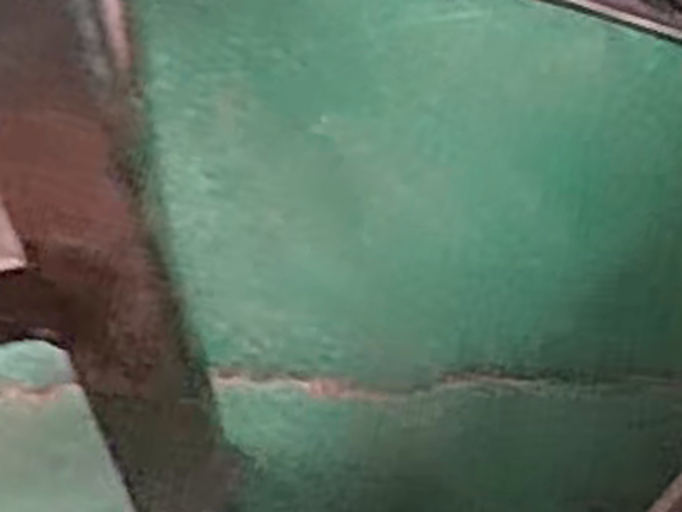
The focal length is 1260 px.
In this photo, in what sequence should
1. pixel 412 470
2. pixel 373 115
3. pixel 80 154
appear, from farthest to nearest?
pixel 373 115 > pixel 412 470 > pixel 80 154

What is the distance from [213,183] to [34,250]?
0.194 m

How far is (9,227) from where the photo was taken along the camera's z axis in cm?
28.9

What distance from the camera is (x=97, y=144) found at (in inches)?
10.32

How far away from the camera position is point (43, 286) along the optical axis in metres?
0.293

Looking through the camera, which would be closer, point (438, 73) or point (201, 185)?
point (201, 185)

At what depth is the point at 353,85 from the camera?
514 mm

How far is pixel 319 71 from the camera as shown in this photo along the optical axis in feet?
1.702

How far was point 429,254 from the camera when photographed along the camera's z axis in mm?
458

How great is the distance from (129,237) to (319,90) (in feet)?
0.771

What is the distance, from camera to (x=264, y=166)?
48.3cm

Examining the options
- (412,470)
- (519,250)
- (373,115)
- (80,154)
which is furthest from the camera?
(373,115)

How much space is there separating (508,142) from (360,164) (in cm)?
5.9

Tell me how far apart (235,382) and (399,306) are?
0.063 metres

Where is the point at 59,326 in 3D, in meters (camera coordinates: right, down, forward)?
(-0.067, 0.017, 0.306)

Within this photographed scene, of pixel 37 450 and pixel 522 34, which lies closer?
pixel 37 450

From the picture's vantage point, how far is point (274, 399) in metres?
0.421

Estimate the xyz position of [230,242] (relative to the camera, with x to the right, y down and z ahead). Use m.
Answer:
(-0.039, -0.005, 0.455)

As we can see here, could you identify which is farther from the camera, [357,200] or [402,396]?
[357,200]

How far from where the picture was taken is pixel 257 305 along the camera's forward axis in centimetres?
44.0

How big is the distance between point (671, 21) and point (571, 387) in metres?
0.183

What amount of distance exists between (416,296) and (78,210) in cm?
19.0

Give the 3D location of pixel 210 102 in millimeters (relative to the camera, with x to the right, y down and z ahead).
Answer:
(-51, -61, 504)
